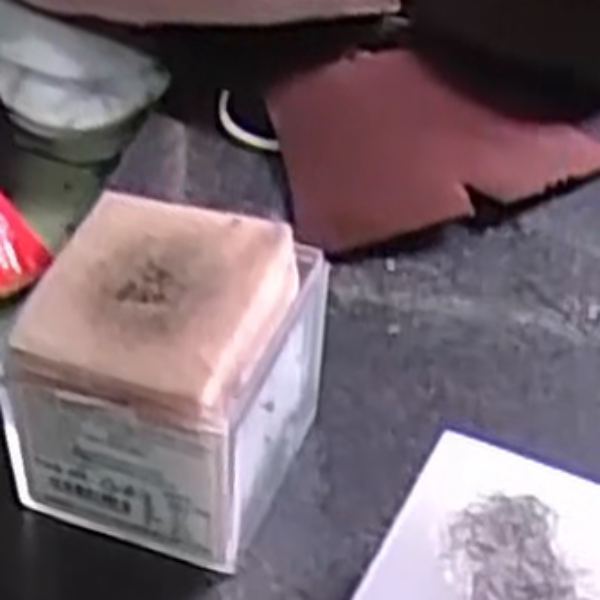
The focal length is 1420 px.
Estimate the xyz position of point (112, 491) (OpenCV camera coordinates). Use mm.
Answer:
(-41, 42, 310)

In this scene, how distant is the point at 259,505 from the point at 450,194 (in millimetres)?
118

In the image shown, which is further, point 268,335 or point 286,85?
point 286,85

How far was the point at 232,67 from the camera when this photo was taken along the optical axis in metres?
0.442

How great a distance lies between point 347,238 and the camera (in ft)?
1.282

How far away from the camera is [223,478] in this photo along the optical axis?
29.6 cm

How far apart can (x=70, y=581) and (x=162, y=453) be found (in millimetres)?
47

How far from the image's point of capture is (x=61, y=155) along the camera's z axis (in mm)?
451

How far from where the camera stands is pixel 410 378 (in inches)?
14.30

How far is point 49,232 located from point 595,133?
0.166 meters

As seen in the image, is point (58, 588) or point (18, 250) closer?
point (58, 588)

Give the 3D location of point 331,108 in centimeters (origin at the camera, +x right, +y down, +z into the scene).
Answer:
(0.9, -5.6, 42.6)

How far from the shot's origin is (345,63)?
17.23 inches

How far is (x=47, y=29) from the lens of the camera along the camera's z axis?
452 millimetres

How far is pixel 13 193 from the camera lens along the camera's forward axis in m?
0.438

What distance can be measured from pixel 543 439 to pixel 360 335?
5.7cm

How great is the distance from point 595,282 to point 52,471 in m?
0.161

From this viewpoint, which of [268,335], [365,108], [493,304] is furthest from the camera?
[365,108]

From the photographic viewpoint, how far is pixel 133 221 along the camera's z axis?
31.6 cm

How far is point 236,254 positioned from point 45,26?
6.97 inches

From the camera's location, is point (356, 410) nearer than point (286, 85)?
Yes

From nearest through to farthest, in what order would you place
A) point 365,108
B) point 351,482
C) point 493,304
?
point 351,482, point 493,304, point 365,108

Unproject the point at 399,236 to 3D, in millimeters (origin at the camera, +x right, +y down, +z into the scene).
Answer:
(27, -17, 395)
